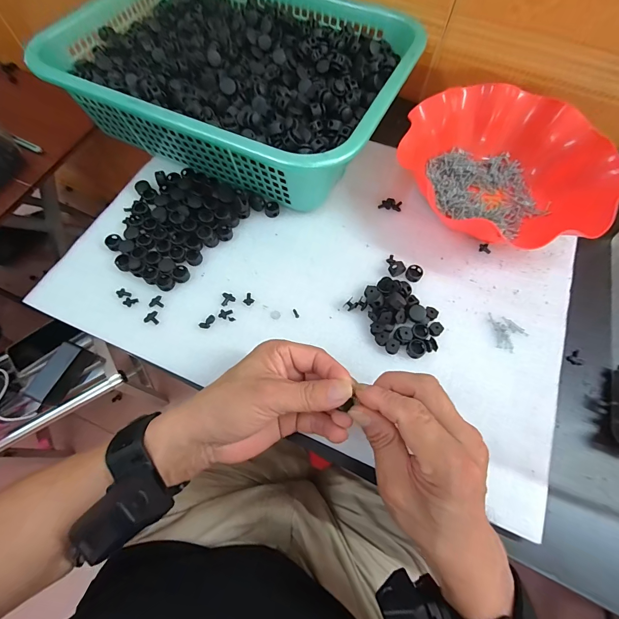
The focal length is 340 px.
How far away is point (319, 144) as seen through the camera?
1.106 ft

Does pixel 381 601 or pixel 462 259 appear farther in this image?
pixel 462 259

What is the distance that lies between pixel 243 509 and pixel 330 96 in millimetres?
466

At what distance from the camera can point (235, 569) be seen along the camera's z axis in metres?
0.340

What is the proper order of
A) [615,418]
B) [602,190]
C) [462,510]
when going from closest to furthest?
[462,510], [615,418], [602,190]

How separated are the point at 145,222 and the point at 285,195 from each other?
6.34 inches

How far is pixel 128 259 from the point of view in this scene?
35.9 centimetres

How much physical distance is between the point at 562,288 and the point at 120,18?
0.640 metres

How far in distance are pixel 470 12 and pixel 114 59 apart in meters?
0.434

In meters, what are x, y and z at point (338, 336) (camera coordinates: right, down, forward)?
(0.029, 0.027, 0.337)

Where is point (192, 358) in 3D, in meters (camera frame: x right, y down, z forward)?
(-0.113, 0.047, 0.326)

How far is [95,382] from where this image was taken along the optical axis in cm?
76.7

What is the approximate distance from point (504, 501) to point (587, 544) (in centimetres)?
8.0

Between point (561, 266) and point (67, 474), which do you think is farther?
point (561, 266)

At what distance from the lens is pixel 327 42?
425 millimetres

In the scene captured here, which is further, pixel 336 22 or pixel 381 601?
pixel 336 22

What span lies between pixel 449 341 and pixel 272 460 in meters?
0.277

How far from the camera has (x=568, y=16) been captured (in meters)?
0.376

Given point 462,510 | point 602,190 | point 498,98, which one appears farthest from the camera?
point 498,98

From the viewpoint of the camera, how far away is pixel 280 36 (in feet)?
1.431

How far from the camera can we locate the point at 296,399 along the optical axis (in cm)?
24.0

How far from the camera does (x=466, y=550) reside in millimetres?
213

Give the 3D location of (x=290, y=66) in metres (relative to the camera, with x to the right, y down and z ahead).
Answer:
(-0.022, -0.279, 0.387)
